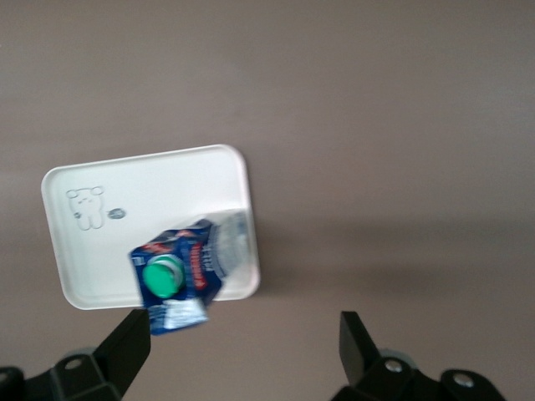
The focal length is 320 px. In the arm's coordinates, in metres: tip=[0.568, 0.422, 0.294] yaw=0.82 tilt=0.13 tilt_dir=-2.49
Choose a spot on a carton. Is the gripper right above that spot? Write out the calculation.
Carton: pixel (177, 276)
Where the gripper would land: (287, 225)
Gap right in the picture ≈ -0.088 m
Gap up in the picture ≈ -0.018 m
Picture right, in the arm's axes = (cos(yaw), sin(yaw)) = (cos(0.82), sin(0.82)) = (0.682, 0.731)
Picture up, in the arm's axes = (-sin(yaw), cos(yaw)) = (-0.731, 0.682)
Move = gap right × picture right + gap up × picture up = -0.088 × (0.682, 0.731) + (-0.018) × (-0.731, 0.682) = (-0.047, -0.077) m
New position = tip + move = (0.568, 0.422) + (-0.047, -0.077) = (0.521, 0.345) m
Length of the move = √((-0.047)² + (-0.077)²) = 0.090 m
Lined up (within 0.02 m)? 0.090 ≥ 0.02, so no
